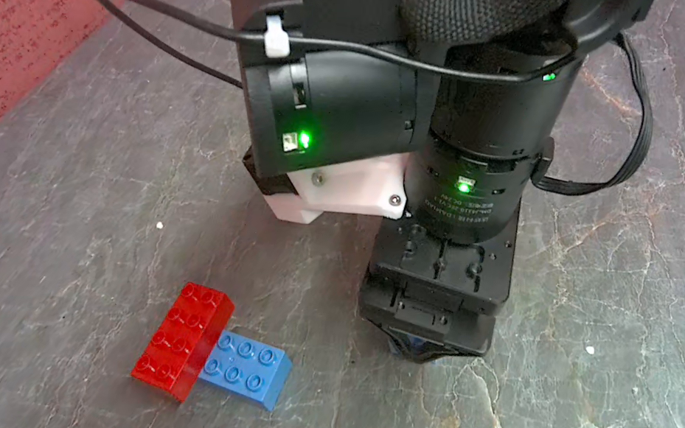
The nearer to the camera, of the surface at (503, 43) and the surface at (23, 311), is the surface at (503, 43).
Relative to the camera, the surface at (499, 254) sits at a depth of 23.8 cm.
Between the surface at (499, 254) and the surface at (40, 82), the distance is 58.9 cm.
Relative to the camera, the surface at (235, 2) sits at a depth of 14.3 cm.
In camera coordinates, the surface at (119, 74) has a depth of 58.8 cm.
